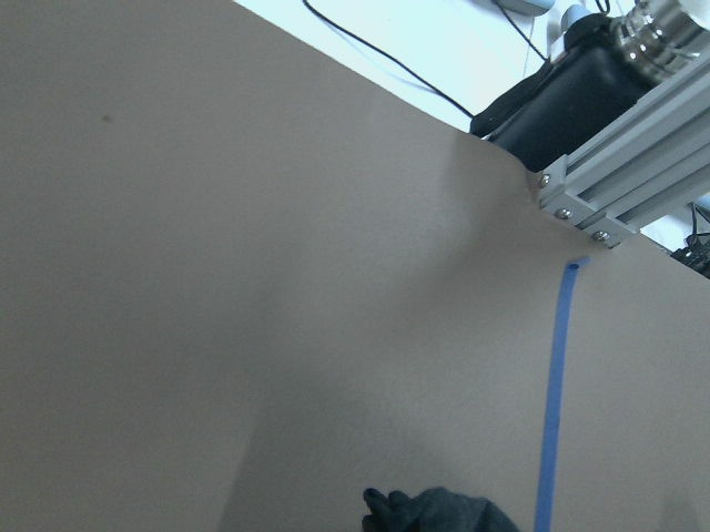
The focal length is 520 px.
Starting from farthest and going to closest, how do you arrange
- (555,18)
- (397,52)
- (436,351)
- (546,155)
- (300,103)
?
(555,18), (397,52), (546,155), (300,103), (436,351)

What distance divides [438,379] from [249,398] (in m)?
0.10

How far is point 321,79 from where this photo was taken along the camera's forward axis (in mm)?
319

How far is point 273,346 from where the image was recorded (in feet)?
0.78

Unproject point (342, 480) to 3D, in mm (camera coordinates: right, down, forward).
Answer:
(-6, 92, 225)

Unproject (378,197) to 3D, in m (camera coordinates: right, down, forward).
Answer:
(0.014, -0.041, 0.299)

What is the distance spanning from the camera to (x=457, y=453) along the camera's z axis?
0.824 feet

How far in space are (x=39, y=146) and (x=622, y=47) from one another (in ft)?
1.06

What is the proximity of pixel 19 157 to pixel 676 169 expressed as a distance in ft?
1.10

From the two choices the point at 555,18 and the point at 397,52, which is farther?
the point at 555,18

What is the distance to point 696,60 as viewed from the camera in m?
0.27

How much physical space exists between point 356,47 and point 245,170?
28.7cm

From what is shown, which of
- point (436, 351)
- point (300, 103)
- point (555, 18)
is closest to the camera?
point (436, 351)

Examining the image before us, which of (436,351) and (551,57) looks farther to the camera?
(551,57)

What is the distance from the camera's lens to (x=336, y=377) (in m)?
0.24

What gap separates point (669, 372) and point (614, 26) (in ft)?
0.73

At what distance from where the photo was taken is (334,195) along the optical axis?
28.7 centimetres

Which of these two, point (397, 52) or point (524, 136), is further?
point (397, 52)

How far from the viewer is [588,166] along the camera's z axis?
0.31 m

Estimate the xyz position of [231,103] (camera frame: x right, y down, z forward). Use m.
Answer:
(-0.068, -0.091, 0.284)

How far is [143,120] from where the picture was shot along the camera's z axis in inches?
10.20

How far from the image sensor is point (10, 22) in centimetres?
25.1

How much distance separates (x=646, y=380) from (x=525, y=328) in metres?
0.09
